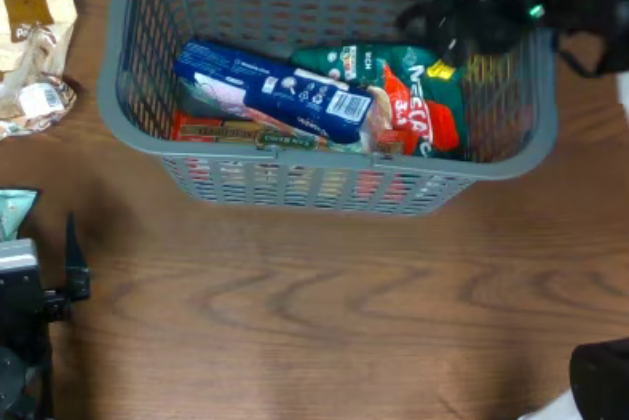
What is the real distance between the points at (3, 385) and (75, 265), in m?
0.153
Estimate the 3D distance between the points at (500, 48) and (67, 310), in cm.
46.5
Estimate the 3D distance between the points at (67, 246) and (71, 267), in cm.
2.9
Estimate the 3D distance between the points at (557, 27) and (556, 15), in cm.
2.0
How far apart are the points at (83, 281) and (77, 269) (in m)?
0.023
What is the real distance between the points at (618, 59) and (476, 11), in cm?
13.9
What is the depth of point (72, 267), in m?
0.704
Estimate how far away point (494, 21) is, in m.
0.550
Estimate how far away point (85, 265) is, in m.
0.707
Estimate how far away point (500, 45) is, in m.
0.558
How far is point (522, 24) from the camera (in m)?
0.542
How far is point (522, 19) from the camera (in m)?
0.532
